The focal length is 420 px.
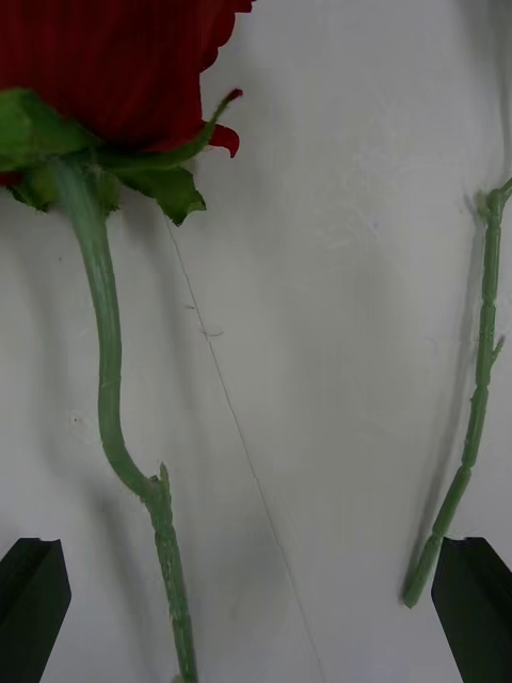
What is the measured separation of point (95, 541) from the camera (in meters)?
0.132

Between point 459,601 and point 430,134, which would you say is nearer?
point 459,601

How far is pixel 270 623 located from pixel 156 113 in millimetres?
172

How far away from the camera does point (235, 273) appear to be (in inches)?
5.40

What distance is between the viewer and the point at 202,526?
14.4 centimetres

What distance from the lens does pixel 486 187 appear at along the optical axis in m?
0.168

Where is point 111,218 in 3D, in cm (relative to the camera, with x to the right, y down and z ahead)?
(-4.2, -3.6, 12.2)

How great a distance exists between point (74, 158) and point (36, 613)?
9.4cm

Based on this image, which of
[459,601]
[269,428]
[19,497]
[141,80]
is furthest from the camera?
[269,428]

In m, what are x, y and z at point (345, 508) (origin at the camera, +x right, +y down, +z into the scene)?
(0.036, 0.065, 0.163)

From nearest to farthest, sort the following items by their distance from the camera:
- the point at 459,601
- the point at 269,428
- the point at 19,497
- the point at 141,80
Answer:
the point at 141,80
the point at 459,601
the point at 19,497
the point at 269,428

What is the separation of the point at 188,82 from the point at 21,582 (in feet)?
0.333

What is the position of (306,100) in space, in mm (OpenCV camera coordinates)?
(18, -81, 139)

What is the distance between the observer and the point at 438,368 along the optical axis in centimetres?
17.1

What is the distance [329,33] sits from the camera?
0.454 ft

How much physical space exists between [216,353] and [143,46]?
0.088 meters

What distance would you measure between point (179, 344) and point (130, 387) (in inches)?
0.80

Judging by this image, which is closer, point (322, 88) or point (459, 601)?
point (459, 601)

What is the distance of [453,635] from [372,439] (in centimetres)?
7.6

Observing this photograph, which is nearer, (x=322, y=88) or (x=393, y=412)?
(x=322, y=88)

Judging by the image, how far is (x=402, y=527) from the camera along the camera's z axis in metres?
0.174

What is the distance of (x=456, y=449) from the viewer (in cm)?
17.9

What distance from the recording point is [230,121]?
5.15 inches
